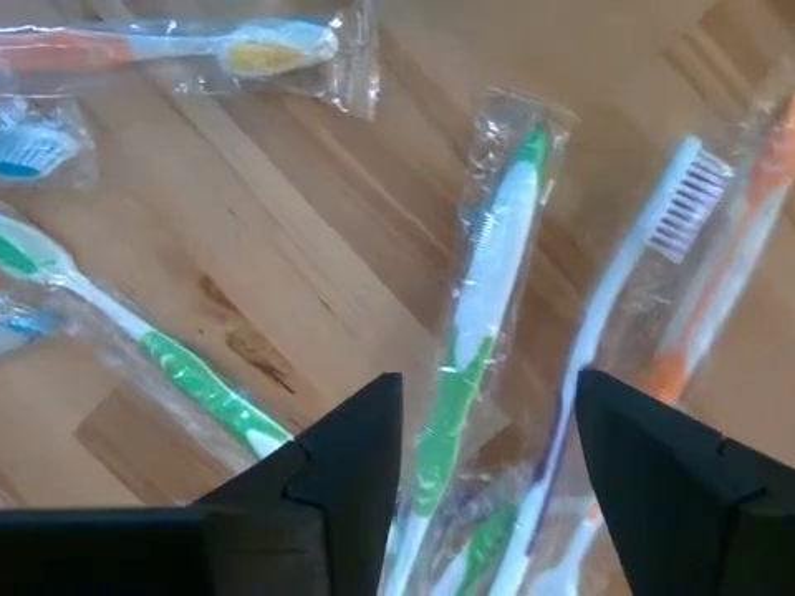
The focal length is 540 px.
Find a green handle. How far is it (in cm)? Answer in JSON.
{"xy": [184, 370], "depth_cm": 18.0}
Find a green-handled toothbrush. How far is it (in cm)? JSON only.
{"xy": [9, 242], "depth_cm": 17.3}
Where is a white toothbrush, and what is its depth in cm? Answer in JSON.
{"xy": [696, 179], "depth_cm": 14.3}
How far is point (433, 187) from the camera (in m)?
0.159
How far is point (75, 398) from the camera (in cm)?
19.0
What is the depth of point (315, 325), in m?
0.172
